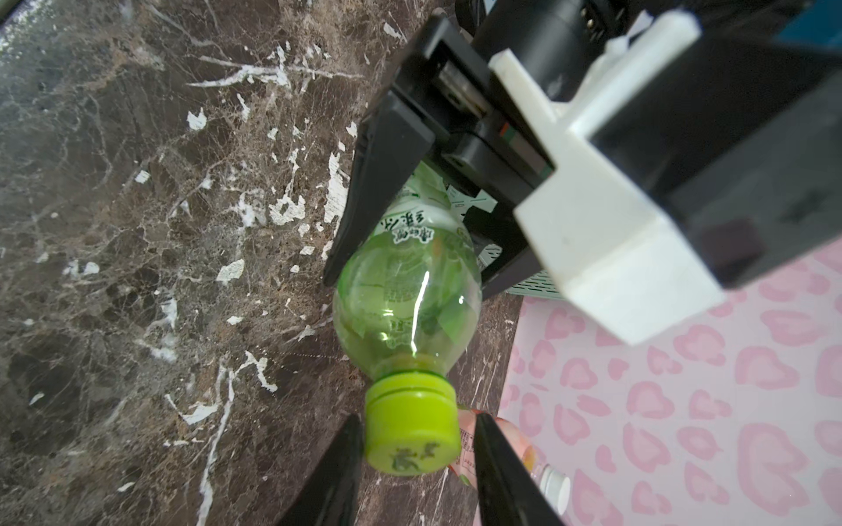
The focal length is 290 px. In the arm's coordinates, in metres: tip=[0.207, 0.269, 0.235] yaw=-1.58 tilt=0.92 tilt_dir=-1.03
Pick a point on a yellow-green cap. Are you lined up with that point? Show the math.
Yellow-green cap: pixel (413, 444)
Going straight down, the gripper lands at: (420, 431)
Gap right in the picture: about -0.012 m
Gap up in the picture: about 0.004 m
Picture right, in the arm's axes = (cos(yaw), sin(yaw)) = (cos(-1.58), sin(-1.58)) = (-0.009, -1.000)
Picture up, in the arm's axes = (-sin(yaw), cos(yaw)) = (1.000, -0.009)
Move = gap right * picture right + gap up * picture up = -0.012 * (-0.009, -1.000) + 0.004 * (1.000, -0.009) = (0.004, 0.012) m
New position = tip + move = (0.207, 0.269) + (0.004, 0.012) = (0.211, 0.281) m
Length of the move = sqrt(0.004^2 + 0.012^2) = 0.013 m
Lined up (within 0.02 m)? 0.013 < 0.02, so yes
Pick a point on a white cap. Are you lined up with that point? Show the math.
White cap: pixel (554, 485)
Going straight down, the gripper lands at: (420, 431)
Gap right in the picture: about 0.196 m
Gap up in the picture: about -0.134 m
Picture right, in the arm's axes = (cos(yaw), sin(yaw)) = (cos(-1.58), sin(-1.58)) = (-0.009, -1.000)
Picture up, in the arm's axes = (-sin(yaw), cos(yaw)) = (1.000, -0.009)
Move = gap right * picture right + gap up * picture up = 0.196 * (-0.009, -1.000) + (-0.134) * (1.000, -0.009) = (-0.136, -0.195) m
New position = tip + move = (0.207, 0.269) + (-0.136, -0.195) = (0.071, 0.074) m
Length of the move = sqrt((-0.136)^2 + (-0.195)^2) = 0.238 m
Lined up (within 0.02 m)? 0.238 >= 0.02, so no
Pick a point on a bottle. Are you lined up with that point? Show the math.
Bottle: pixel (408, 296)
Going straight down, the gripper lands at: (420, 431)
Gap right in the picture: about 0.005 m (measured parallel to the ground, though from here the point appears left of the landing spot)
Gap up in the picture: about 0.039 m
Picture right, in the arm's axes = (cos(yaw), sin(yaw)) = (cos(-1.58), sin(-1.58)) = (-0.009, -1.000)
Picture up, in the arm's axes = (-sin(yaw), cos(yaw)) = (1.000, -0.009)
Move = gap right * picture right + gap up * picture up = 0.005 * (-0.009, -1.000) + 0.039 * (1.000, -0.009) = (0.039, -0.005) m
New position = tip + move = (0.207, 0.269) + (0.039, -0.005) = (0.246, 0.264) m
Length of the move = sqrt(0.039^2 + (-0.005)^2) = 0.039 m
Lined up (within 0.02 m)? 0.039 >= 0.02, so no
